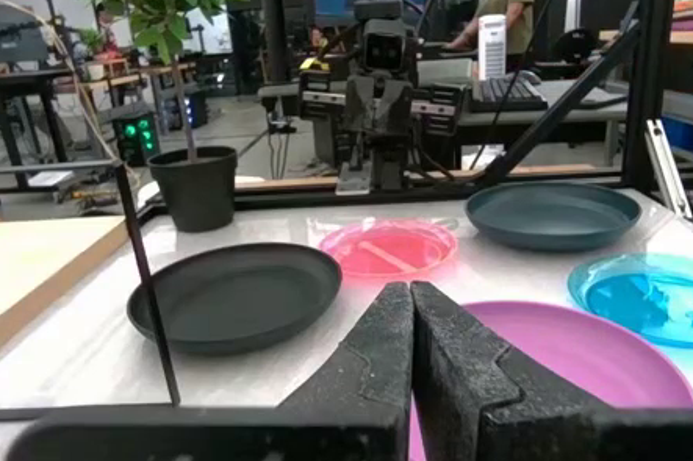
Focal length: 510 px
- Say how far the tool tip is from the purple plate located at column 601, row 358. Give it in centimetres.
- ~29.7 centimetres.
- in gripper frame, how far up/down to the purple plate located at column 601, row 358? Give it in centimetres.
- Down by 15.2 centimetres.
